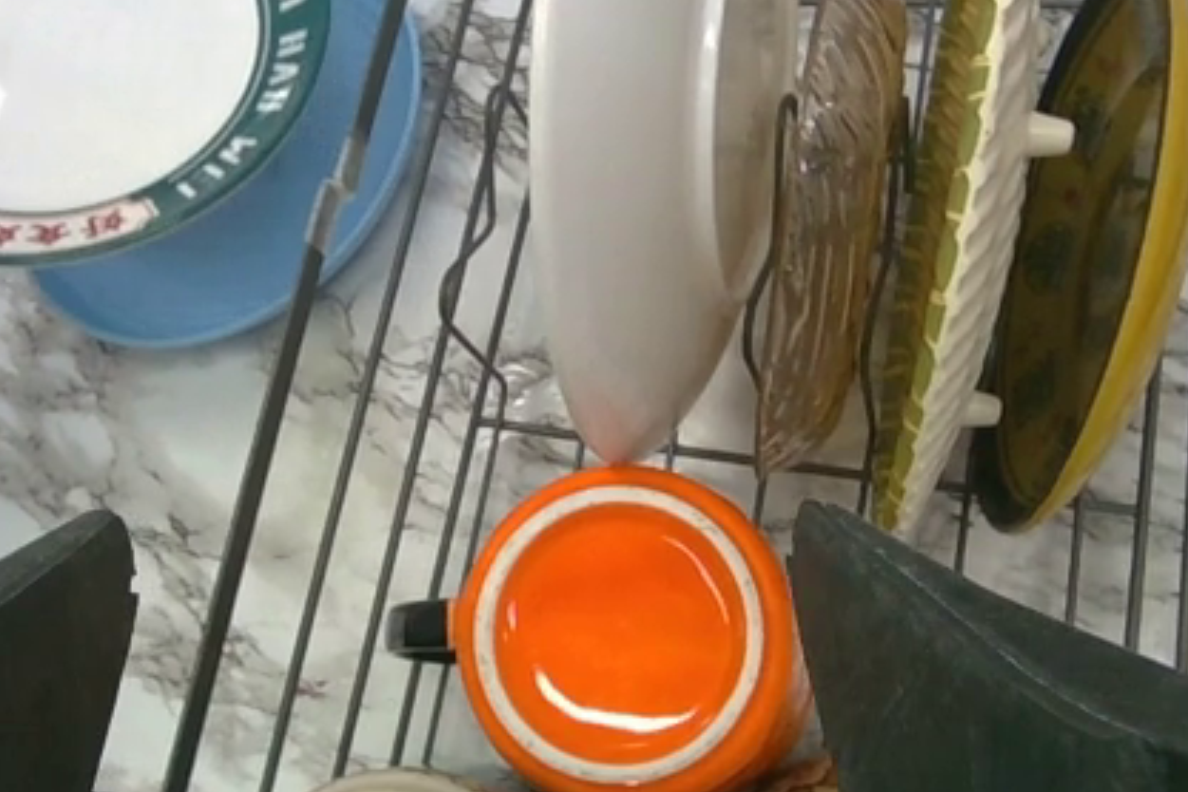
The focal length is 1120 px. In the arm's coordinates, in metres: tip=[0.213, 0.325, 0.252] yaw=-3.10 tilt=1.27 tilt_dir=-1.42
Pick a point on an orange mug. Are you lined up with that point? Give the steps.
Orange mug: at (619, 631)
Spot straight below the gripper: (660, 663)
Error right in the image ≈ -0.009 m
Error up in the image ≈ 0.007 m
Image right, in the arm's axes = (cos(yaw), sin(yaw)) = (cos(-3.10), sin(-3.10)) = (-0.999, -0.042)
Image up, in the arm's axes = (-sin(yaw), cos(yaw)) = (0.042, -0.999)
Move = error right × image right + error up × image up = -0.009 × (-0.999, -0.042) + 0.007 × (0.042, -0.999) = (0.009, -0.007) m
Goal = tip + move = (0.213, 0.325) + (0.009, -0.007) = (0.222, 0.318) m
Length of the move = √(0.009² + (-0.007)²) = 0.011 m
Lined up (within 0.02 m)? 0.011 < 0.02, so yes
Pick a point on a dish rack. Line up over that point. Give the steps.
Dish rack: at (448, 368)
Spot straight below the gripper: (660, 663)
Error right in the image ≈ -0.096 m
Error up in the image ≈ 0.128 m
Image right, in the arm's axes = (cos(yaw), sin(yaw)) = (cos(-3.10), sin(-3.10)) = (-0.999, -0.042)
Image up, in the arm's axes = (-sin(yaw), cos(yaw)) = (0.042, -0.999)
Move = error right × image right + error up × image up = -0.096 × (-0.999, -0.042) + 0.128 × (0.042, -0.999) = (0.101, -0.124) m
Goal = tip + move = (0.213, 0.325) + (0.101, -0.124) = (0.314, 0.201) m
Length of the move = √(0.101² + (-0.124)²) = 0.160 m
Lined up already (within 0.02 m)? 0.160 ≥ 0.02, so no
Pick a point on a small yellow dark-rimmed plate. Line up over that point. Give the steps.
Small yellow dark-rimmed plate: at (1112, 209)
Spot straight below the gripper: (660, 663)
Error right in the image ≈ 0.108 m
Error up in the image ≈ 0.084 m
Image right, in the arm's axes = (cos(yaw), sin(yaw)) = (cos(-3.10), sin(-3.10)) = (-0.999, -0.042)
Image up, in the arm's axes = (-sin(yaw), cos(yaw)) = (0.042, -0.999)
Move = error right × image right + error up × image up = 0.108 × (-0.999, -0.042) + 0.084 × (0.042, -0.999) = (-0.104, -0.088) m
Goal = tip + move = (0.213, 0.325) + (-0.104, -0.088) = (0.109, 0.237) m
Length of the move = √((-0.104)² + (-0.088)²) = 0.136 m
Lined up already (within 0.02 m)? 0.136 ≥ 0.02, so no
